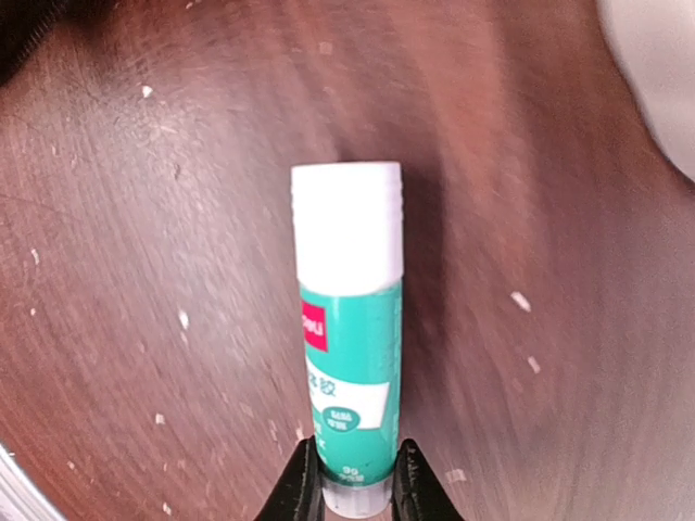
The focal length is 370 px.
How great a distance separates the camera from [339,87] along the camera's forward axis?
0.08 metres

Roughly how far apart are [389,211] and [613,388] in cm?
10.2

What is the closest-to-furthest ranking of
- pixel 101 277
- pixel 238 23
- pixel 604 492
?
pixel 238 23 → pixel 101 277 → pixel 604 492

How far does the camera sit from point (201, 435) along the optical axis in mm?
108

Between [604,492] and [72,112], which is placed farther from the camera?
[604,492]

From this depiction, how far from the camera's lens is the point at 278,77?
0.248ft

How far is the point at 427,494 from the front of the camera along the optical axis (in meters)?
0.06

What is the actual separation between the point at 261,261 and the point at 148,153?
4.1 centimetres

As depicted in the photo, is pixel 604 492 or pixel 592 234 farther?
pixel 604 492

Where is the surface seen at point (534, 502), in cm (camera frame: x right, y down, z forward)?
(7.4, 9.9, 11.5)

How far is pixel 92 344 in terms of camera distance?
0.327 feet

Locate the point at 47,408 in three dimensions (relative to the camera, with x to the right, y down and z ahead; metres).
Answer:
(-0.135, 0.066, 0.114)

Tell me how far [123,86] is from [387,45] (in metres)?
0.07

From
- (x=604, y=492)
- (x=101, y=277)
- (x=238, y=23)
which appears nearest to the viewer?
(x=238, y=23)

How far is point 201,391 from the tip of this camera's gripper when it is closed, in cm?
5.1

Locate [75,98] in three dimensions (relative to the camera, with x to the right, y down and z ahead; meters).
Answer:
(-0.079, -0.046, 0.077)

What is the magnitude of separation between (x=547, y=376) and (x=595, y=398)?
2.6cm

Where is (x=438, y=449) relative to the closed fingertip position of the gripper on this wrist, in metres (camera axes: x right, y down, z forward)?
(0.026, 0.007, 0.013)

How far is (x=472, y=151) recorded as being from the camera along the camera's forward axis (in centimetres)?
7.9

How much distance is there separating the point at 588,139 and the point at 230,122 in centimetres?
8.7

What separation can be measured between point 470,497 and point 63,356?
16.0cm

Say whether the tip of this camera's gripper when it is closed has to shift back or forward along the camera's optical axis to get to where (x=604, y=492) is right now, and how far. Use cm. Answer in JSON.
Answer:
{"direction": "forward", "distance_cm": 2.2}

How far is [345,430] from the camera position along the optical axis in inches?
2.76

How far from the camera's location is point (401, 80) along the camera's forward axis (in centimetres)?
7.5

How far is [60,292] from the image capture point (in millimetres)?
95

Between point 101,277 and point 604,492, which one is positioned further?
point 604,492

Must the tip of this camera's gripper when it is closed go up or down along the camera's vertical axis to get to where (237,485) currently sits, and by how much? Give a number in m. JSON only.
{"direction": "down", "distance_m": 0.031}
